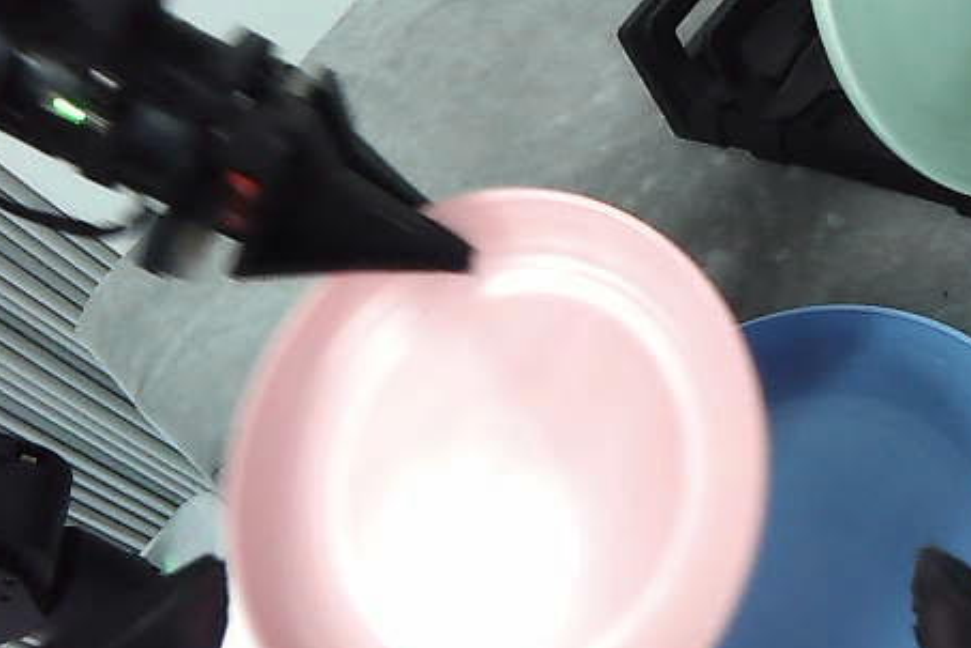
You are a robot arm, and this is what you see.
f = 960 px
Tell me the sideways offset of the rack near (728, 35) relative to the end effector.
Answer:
7.9 centimeters to the right
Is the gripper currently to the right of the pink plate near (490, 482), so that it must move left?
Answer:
Yep
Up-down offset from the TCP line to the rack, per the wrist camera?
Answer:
4.5 centimeters up
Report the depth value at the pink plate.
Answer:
33.7 centimeters
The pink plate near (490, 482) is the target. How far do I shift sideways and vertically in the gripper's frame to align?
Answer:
2.9 centimeters to the left / 9.2 centimeters down
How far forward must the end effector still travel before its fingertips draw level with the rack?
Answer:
40.8 centimeters
